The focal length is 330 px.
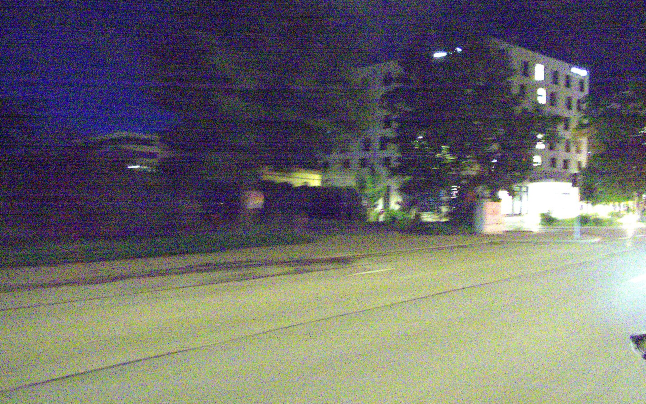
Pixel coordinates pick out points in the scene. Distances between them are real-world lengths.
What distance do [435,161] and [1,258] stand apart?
53.1 ft

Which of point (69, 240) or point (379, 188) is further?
point (379, 188)

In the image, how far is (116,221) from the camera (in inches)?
320

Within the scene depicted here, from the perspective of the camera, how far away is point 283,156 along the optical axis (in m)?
13.5

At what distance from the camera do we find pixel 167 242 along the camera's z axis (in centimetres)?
852

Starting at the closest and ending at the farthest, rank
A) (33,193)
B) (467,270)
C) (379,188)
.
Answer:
(467,270), (33,193), (379,188)

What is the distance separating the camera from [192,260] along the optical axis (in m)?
7.54

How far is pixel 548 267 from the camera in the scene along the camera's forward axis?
25.3 feet

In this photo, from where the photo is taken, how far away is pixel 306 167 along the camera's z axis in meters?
30.1

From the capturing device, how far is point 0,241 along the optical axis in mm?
7206

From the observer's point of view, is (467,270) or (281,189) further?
(281,189)

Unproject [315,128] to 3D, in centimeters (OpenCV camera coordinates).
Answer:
(-36, -256, 1156)

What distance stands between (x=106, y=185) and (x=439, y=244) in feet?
33.3

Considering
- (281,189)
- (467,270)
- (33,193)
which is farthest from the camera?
(281,189)

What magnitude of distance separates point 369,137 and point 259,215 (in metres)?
29.2

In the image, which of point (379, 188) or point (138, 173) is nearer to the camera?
point (138, 173)

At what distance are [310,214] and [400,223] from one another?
9058 mm

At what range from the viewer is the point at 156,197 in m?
8.73

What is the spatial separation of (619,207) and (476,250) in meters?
38.1

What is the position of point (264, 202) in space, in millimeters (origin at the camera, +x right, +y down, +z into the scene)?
(-4065, -131, 21987)

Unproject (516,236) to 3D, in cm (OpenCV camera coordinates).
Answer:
(820, 131, 1421)

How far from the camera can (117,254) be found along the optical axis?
7802mm

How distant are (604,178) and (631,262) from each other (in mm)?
26771
